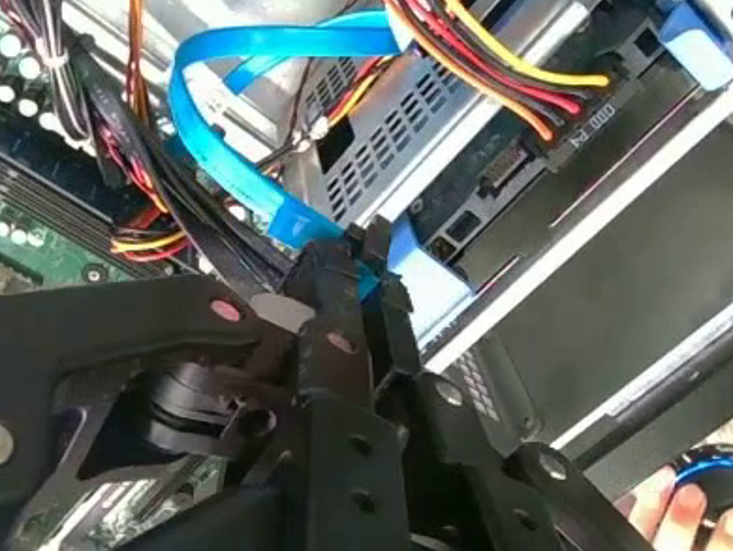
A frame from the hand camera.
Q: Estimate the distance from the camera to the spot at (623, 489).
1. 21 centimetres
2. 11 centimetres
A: 1
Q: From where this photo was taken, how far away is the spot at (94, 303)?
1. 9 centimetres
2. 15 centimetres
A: 1
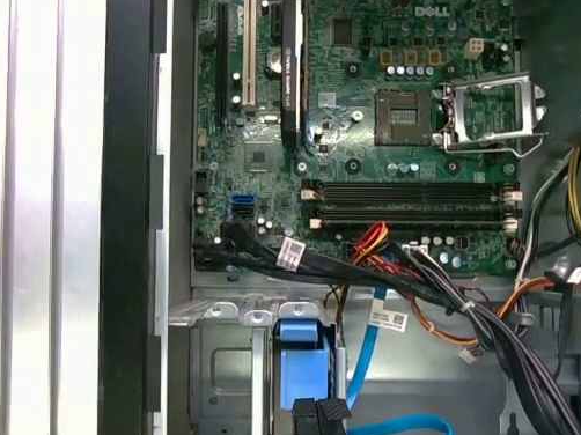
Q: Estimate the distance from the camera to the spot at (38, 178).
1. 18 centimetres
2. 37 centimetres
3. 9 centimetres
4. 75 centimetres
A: 2
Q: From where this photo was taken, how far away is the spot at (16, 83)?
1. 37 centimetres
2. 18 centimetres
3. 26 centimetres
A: 1
